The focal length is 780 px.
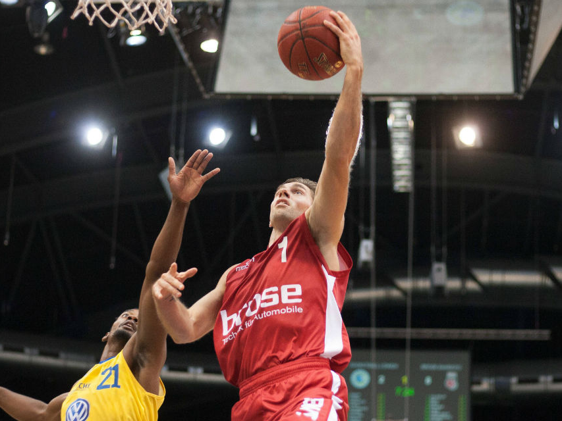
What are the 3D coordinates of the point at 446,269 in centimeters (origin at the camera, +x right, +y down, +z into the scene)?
(327, 116, 1550)

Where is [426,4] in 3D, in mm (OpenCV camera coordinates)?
(1438, -2041, 7748)

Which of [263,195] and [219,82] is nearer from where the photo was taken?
[219,82]

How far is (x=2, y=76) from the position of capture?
11.9m

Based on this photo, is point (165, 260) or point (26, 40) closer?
point (165, 260)

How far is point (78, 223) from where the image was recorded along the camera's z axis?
1673cm

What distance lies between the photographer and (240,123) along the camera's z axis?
14.3 meters

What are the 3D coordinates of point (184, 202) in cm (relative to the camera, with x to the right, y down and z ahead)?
(-42, -4, 336)

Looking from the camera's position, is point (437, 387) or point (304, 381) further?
point (437, 387)

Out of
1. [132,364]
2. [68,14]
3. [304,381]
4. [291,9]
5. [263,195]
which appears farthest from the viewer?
[263,195]

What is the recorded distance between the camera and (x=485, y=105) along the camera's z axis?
13.8m

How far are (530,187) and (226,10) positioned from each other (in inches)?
336

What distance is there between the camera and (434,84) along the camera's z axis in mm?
8189

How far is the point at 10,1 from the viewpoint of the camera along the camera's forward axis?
8.77 m

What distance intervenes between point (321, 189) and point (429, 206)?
47.3 feet

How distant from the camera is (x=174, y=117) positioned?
12509 mm

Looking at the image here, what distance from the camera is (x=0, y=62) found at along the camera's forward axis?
11675 mm

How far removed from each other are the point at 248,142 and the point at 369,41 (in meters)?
7.13

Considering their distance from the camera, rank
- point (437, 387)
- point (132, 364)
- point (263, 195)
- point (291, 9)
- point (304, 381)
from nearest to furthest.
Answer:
point (304, 381) → point (132, 364) → point (291, 9) → point (437, 387) → point (263, 195)

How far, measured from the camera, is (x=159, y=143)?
1466 centimetres

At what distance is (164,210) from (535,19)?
10.5 m

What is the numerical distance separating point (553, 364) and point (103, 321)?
991cm

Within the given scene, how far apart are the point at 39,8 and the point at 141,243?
9667 millimetres
